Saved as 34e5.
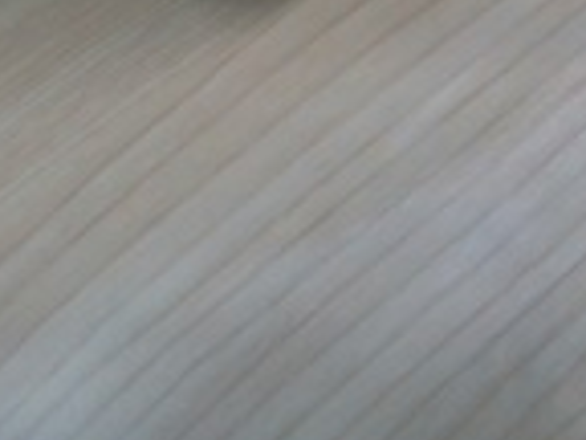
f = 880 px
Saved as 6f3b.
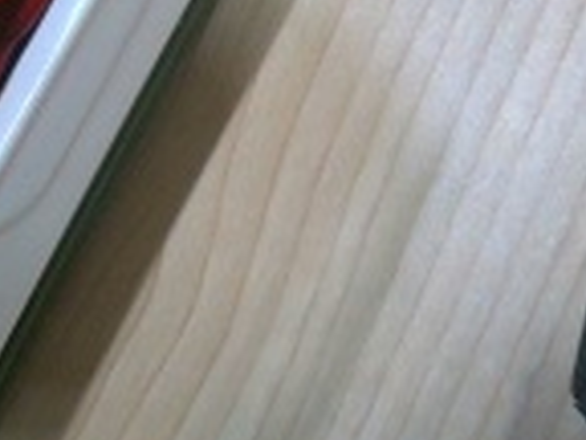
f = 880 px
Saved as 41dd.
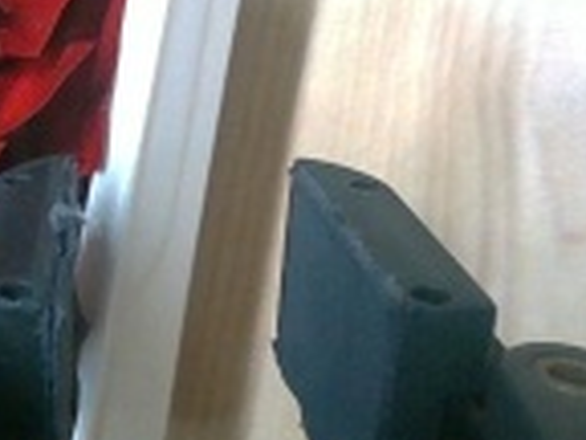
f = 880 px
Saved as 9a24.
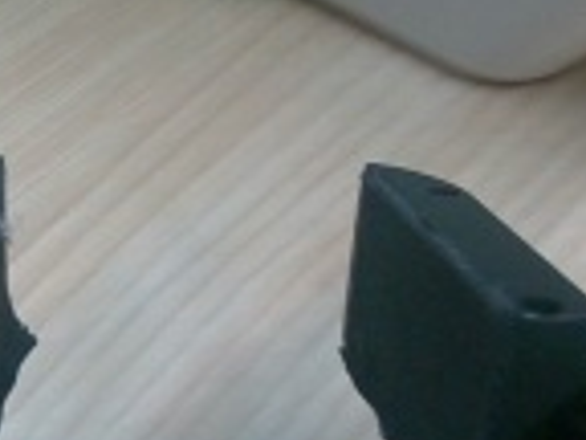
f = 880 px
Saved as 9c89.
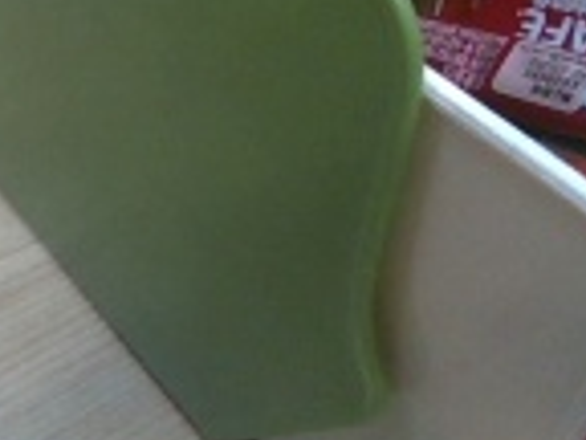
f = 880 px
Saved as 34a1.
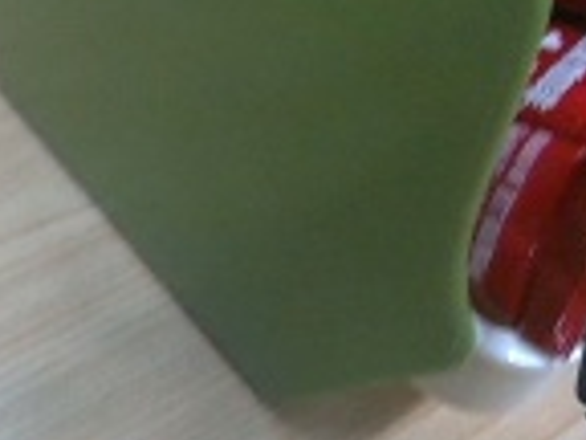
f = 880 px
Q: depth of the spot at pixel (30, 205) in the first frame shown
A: 15.2 cm
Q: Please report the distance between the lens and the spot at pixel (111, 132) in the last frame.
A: 18.9 cm
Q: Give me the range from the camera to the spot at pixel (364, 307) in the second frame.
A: 15.0 cm
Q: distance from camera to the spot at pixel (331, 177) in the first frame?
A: 15.0 cm
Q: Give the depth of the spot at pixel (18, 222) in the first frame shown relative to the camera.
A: 15.0 cm
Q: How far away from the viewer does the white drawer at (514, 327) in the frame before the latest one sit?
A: 9.4 cm
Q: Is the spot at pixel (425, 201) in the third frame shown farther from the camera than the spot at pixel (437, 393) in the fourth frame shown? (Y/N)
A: Y
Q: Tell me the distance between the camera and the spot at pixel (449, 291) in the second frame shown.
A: 14.6 cm
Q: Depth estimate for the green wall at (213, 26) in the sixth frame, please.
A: 14.1 cm
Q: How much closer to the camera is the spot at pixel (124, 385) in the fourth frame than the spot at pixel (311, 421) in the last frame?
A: 4.5 cm
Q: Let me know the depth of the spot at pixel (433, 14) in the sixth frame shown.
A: 10.6 cm
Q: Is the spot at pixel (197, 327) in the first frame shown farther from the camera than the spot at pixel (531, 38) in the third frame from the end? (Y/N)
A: N
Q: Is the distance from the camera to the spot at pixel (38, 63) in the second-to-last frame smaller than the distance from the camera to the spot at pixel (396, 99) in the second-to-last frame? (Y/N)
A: N
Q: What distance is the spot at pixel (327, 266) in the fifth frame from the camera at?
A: 11.9 cm
